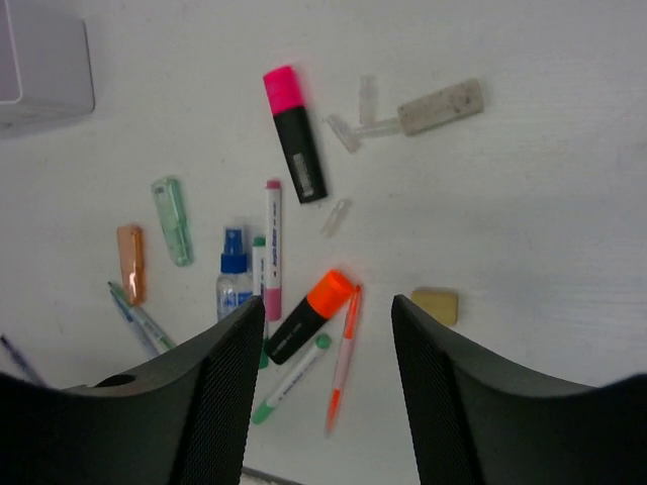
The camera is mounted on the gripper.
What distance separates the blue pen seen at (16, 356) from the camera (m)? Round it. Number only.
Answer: 0.56
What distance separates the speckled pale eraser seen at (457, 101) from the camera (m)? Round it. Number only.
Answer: 0.26
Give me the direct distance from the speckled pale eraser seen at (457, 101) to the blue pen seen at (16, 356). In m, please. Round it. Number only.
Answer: 0.66
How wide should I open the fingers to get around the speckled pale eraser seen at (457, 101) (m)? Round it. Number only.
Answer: 0.02
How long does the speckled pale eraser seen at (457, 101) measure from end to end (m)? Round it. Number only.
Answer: 0.05
